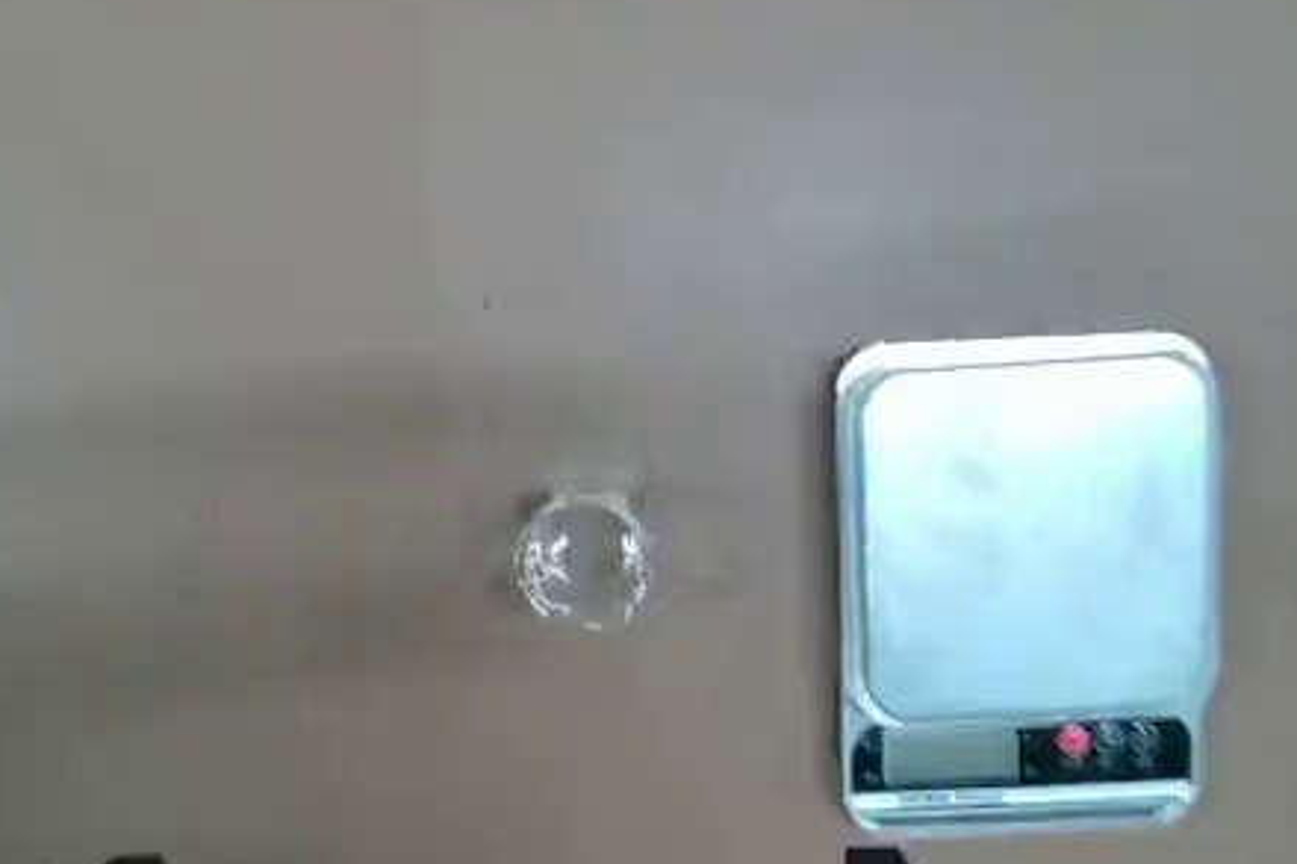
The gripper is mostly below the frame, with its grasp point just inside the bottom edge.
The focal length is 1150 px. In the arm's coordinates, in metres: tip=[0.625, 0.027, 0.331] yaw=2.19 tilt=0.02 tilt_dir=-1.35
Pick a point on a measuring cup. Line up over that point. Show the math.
Measuring cup: at (585, 561)
Going straight down, the gripper lands at: (577, 504)
Offset right in the picture: about 0.003 m
Offset up in the picture: about -0.025 m
Picture right, in the arm's axes = (cos(yaw), sin(yaw)) = (cos(2.19), sin(2.19)) = (-0.580, 0.814)
Picture up, in the arm's axes = (-sin(yaw), cos(yaw)) = (-0.814, -0.580)
Move = offset right * picture right + offset up * picture up = 0.003 * (-0.580, 0.814) + (-0.025) * (-0.814, -0.580) = (0.019, 0.017) m
Goal = tip + move = (0.625, 0.027) + (0.019, 0.017) = (0.644, 0.044) m
Distance to move = sqrt(0.019^2 + 0.017^2) = 0.025 m
Already lined up (within 0.02 m)? 0.025 >= 0.02, so no
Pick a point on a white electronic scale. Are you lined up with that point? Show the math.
White electronic scale: at (1027, 579)
Going straight down, the gripper lands at: (577, 504)
Offset right in the picture: about 0.176 m
Offset up in the picture: about -0.026 m
Picture right, in the arm's axes = (cos(yaw), sin(yaw)) = (cos(2.19), sin(2.19)) = (-0.580, 0.814)
Picture up, in the arm's axes = (-sin(yaw), cos(yaw)) = (-0.814, -0.580)
Move = offset right * picture right + offset up * picture up = 0.176 * (-0.580, 0.814) + (-0.026) * (-0.814, -0.580) = (-0.081, 0.158) m
Goal = tip + move = (0.625, 0.027) + (-0.081, 0.158) = (0.544, 0.185) m
Distance to move = sqrt((-0.081)^2 + 0.158^2) = 0.178 m
Lined up (within 0.02 m)? 0.178 >= 0.02, so no
